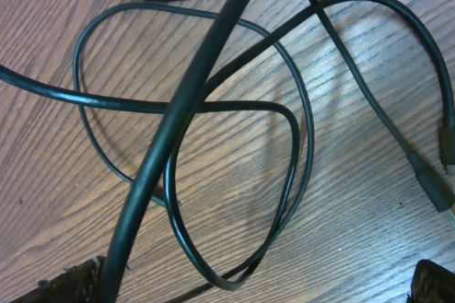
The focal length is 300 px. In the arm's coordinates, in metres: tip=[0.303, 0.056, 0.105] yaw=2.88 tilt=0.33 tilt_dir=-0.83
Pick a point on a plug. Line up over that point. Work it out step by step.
Plug: pixel (439, 192)
Spot straight below the gripper: (317, 175)
Error right in the picture: about 0.073 m
Error up in the picture: about -0.002 m
Picture right, in the arm's axes = (cos(yaw), sin(yaw)) = (cos(2.88), sin(2.88)) = (-0.966, 0.259)
Picture up, in the arm's axes = (-sin(yaw), cos(yaw)) = (-0.259, -0.966)
Move = error right * picture right + error up * picture up = 0.073 * (-0.966, 0.259) + (-0.002) * (-0.259, -0.966) = (-0.070, 0.021) m
Goal = tip + move = (0.303, 0.056) + (-0.070, 0.021) = (0.233, 0.077) m
Distance to move = sqrt((-0.070)^2 + 0.021^2) = 0.073 m
Lined up already (within 0.02 m)? 0.073 >= 0.02, so no
